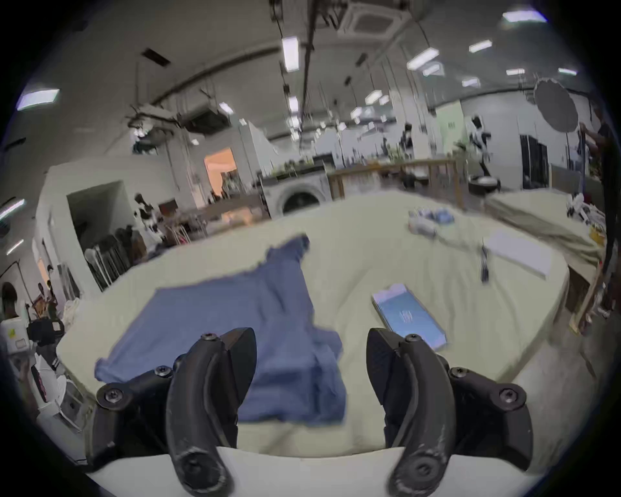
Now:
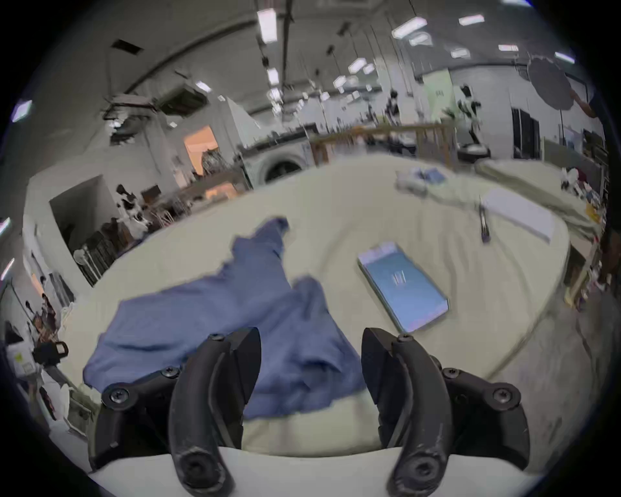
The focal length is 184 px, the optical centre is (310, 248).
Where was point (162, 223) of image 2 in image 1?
[177, 238]
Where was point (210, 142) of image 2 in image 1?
[230, 164]
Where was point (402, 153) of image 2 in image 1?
[415, 187]
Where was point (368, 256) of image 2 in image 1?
[381, 296]
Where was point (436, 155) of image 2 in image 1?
[447, 191]
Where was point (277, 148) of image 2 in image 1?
[296, 179]
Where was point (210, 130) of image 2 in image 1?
[230, 152]
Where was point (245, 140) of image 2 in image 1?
[263, 165]
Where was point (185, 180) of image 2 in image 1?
[203, 199]
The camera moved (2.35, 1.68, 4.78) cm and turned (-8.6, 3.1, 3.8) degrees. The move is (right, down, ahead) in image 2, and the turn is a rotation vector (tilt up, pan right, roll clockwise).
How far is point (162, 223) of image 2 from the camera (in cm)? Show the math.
Match in image 1: (177, 238)
Lens distortion: too large to triangulate
Estimated depth ≈ 346.0 cm
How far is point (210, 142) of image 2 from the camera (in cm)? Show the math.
Match in image 1: (230, 164)
Lens distortion: too large to triangulate
Estimated depth ≈ 499.2 cm
